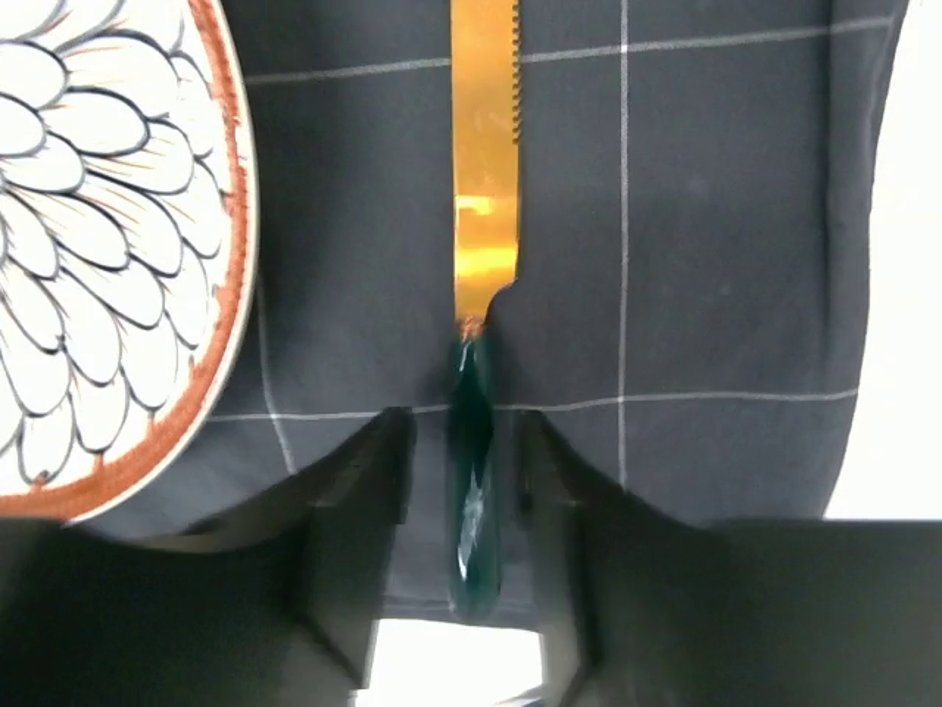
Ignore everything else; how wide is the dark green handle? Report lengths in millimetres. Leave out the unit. 13
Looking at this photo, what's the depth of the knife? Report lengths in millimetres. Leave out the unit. 127
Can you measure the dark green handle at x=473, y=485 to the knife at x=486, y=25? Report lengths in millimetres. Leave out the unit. 110
